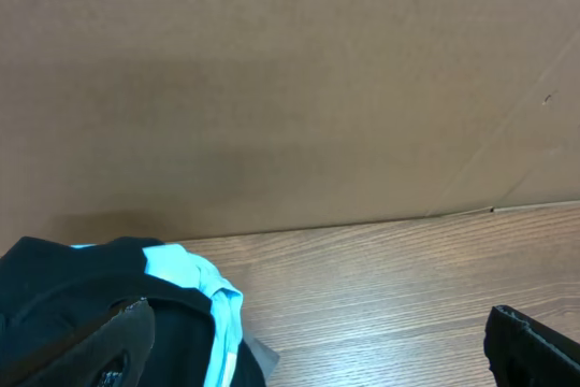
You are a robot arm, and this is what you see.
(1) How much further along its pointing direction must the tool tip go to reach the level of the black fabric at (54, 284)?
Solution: Approximately 0.128 metres.
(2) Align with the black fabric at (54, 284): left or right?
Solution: Easy: left.
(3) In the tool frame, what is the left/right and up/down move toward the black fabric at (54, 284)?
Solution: The gripper should go 0.197 metres left and 0.100 metres down.
